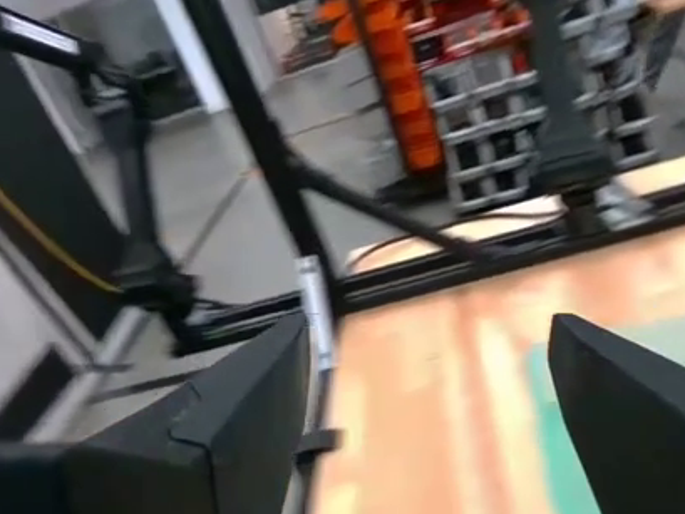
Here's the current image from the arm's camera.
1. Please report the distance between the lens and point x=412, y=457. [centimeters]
It's about 52.6 cm away.
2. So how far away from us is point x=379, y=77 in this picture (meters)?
2.744 m or so.
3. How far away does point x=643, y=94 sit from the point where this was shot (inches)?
About 85.6 in from the camera.
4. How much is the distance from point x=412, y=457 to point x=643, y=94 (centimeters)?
About 221.5 cm, straight-line.
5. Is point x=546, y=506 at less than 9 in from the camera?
no
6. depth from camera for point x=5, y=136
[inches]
I'd say 103.7 in.
